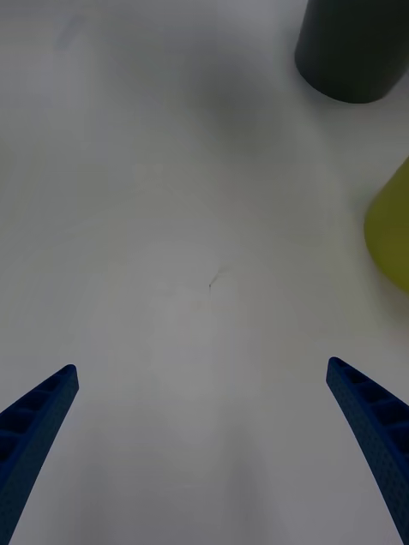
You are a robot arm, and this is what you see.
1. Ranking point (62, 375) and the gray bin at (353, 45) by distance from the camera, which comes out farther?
The gray bin at (353, 45) is the more distant one.
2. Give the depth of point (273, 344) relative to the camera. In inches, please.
Around 13.3 in.
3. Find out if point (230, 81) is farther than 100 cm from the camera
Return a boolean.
False
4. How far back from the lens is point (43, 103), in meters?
Looks like 0.421 m.
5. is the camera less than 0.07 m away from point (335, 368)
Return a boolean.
False
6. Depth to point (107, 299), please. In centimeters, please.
Around 33.3 cm.
